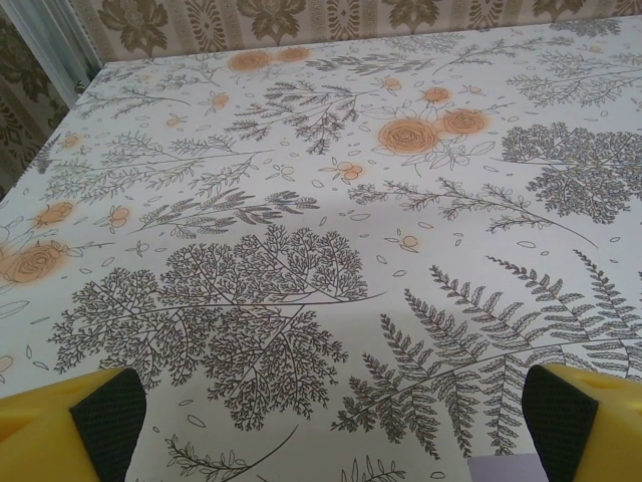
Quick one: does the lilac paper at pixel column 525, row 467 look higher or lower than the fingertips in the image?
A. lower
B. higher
A. lower
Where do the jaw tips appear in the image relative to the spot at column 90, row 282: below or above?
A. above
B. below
B. below
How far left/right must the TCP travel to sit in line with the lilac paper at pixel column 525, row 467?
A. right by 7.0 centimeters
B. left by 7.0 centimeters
A. right by 7.0 centimeters
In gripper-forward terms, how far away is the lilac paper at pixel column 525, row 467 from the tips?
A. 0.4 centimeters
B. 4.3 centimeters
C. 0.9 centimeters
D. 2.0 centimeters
D. 2.0 centimeters
